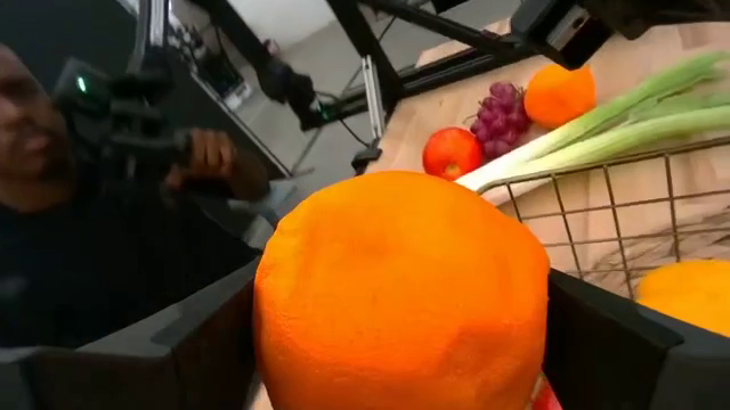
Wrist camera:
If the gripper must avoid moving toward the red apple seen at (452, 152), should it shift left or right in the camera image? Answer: left
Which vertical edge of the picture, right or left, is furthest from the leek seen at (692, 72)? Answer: left
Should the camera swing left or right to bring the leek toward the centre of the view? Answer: right
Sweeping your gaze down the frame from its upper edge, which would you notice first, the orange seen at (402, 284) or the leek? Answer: the leek
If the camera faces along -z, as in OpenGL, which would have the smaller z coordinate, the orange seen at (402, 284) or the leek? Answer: the leek
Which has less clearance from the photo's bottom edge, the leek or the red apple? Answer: the red apple
